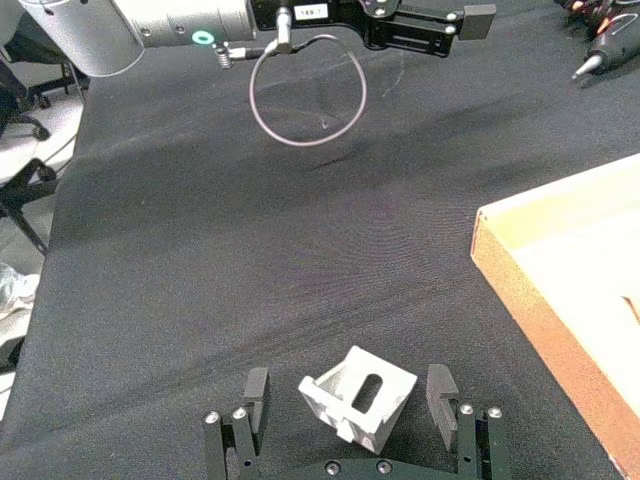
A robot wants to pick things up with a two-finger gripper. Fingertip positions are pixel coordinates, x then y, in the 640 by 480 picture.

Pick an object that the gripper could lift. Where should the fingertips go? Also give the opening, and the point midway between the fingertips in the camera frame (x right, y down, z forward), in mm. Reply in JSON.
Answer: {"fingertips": [[292, 362], [437, 448]], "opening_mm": 75, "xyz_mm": [18, 74, 180]}

